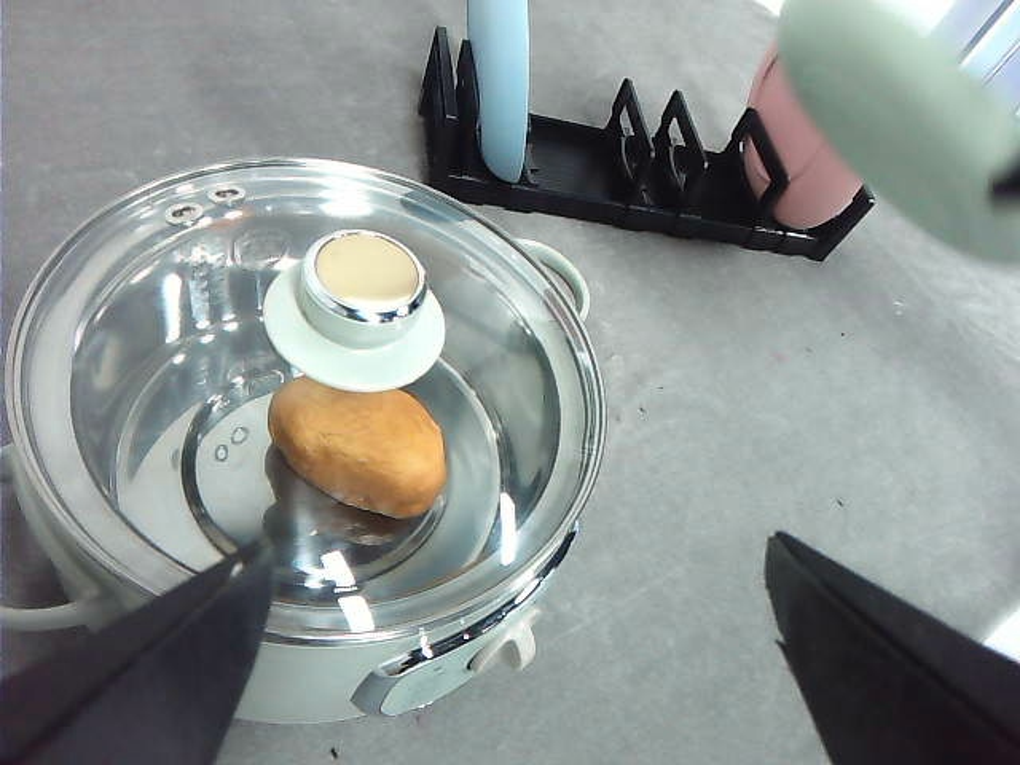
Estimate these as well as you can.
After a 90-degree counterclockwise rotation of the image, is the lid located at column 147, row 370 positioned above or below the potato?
Below
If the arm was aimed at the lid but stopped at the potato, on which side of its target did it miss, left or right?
Right
